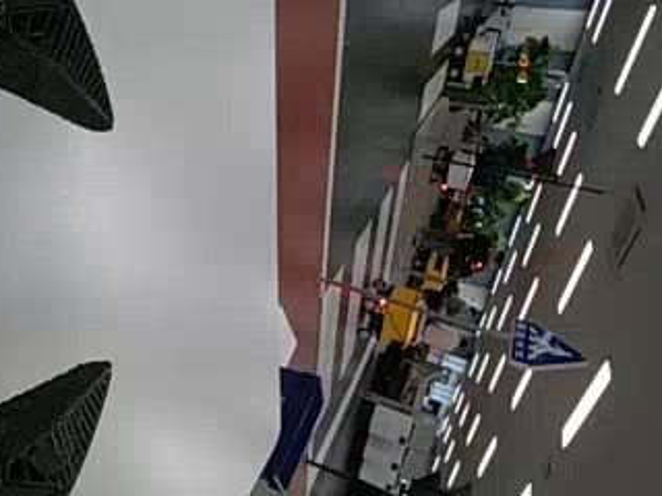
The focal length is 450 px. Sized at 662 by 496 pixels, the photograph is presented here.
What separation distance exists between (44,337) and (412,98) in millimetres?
5460

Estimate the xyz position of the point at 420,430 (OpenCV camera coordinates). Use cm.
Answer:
(159.1, 328.3, 817.8)

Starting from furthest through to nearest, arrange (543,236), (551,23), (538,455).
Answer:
(551,23), (543,236), (538,455)

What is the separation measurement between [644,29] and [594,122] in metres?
1.440

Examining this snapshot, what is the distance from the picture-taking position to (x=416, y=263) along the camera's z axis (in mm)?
8148

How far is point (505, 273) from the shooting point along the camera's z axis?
870.2 cm

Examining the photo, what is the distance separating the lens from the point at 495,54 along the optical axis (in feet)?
27.260

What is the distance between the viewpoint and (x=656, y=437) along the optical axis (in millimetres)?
3474

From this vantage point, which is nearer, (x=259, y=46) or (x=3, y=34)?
(x=3, y=34)

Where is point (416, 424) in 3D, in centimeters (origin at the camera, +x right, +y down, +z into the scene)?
(150.3, 314.4, 810.2)

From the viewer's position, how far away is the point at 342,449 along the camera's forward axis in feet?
22.392

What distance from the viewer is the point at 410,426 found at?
764.9 centimetres

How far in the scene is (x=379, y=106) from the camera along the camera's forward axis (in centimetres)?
407.1

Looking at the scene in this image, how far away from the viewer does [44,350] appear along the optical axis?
0.885ft

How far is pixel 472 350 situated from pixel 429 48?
17.576 ft

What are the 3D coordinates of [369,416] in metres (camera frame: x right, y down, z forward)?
(0.635, 2.880, 7.725)

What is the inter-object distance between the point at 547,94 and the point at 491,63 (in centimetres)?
188.7

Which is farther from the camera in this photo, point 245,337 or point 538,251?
point 538,251

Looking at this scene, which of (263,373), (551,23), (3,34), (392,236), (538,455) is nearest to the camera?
(3,34)

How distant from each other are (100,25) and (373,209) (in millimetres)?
4612

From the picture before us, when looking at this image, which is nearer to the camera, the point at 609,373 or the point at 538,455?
the point at 609,373

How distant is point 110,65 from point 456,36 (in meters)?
8.058

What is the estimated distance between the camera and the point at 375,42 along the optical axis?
3.532m
